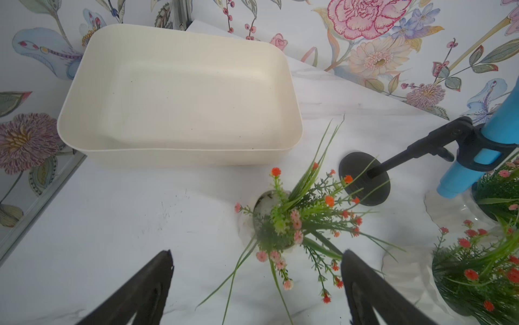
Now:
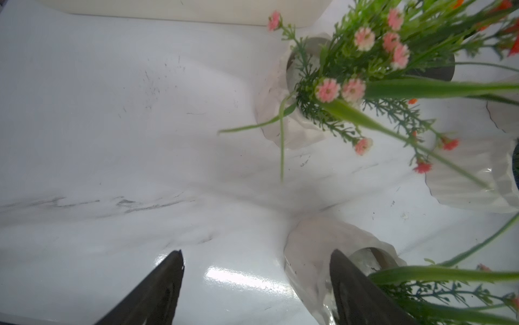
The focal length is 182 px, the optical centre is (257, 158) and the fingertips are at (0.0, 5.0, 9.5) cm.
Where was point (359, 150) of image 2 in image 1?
[286, 287]
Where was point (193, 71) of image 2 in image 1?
[195, 199]
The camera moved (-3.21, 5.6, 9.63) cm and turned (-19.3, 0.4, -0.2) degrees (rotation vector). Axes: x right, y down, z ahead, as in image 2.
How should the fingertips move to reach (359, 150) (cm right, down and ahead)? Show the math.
Same point in image 1: (286, 287)
Lens distortion: small
Without the rotation = (286, 287) rotated by (19.3, -0.4, 0.2) degrees = (280, 210)
Shift in x = 280 − 359 = -79 px
Pixels from centre = 280 − 257 = 23 px
Depth = (focal length × move right − pixels from centre × move ahead) / shift = (182 × (-3.21) − 23 × 9.63) / (-79) = (-584.22 − 221.49) / (-79) = -805.71 / (-79) = 10.2 cm
Right of the camera = (x − centre x) × depth / focal length = (359 − 257) × 10.2 / 182 = 5.7 cm
Down from the camera = (y − centre y) × depth / focal length = (150 − 158) × 10.2 / 182 = -0.4 cm
Offset = (right, down, depth) − fingertips = (5.7, -0.4, 10.2) − (0.0, 5.0, 9.5) = (5.7, -5.4, 0.7) cm
Would the fingertips close on that exact spot? no
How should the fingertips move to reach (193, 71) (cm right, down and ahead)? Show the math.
Same point in image 1: (195, 199)
Lens distortion: small, but non-square pixels can throw off triangulation
Depth ≈ 21.7 cm
Right of the camera ≈ -7.5 cm
Down from the camera ≈ -9.7 cm
Offset = (right, down, depth) − fingertips = (-7.5, -9.7, 21.7) − (0.0, 5.0, 9.5) = (-7.5, -14.7, 12.2) cm
Would the fingertips close on that exact spot? no
